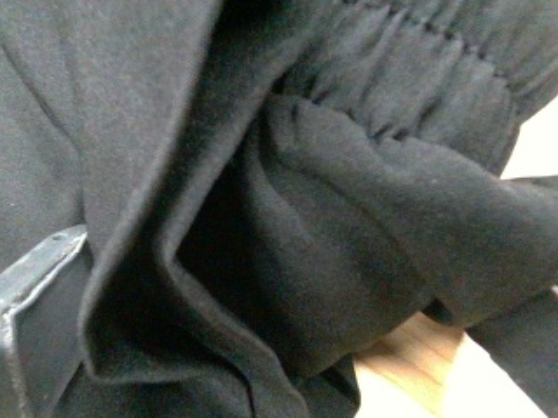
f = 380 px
**Question:** Find the depth of the spot at (419, 91).
A. 65 millimeters
B. 102 millimeters
**Answer:** A

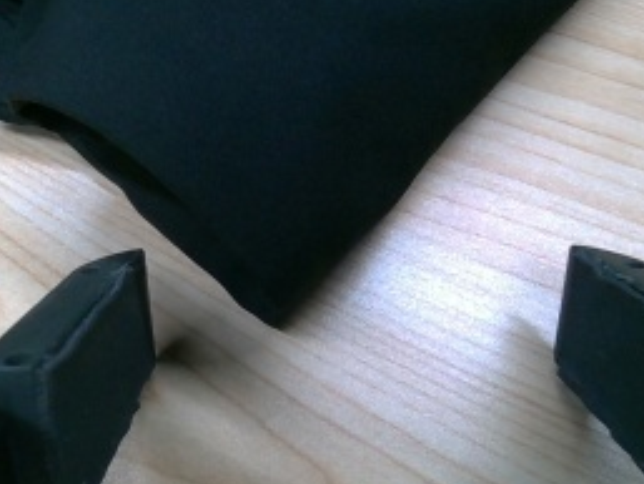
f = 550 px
**Question:** Find the depth of the spot at (534, 462).
A. 155 millimeters
B. 242 millimeters
C. 99 millimeters
**Answer:** C

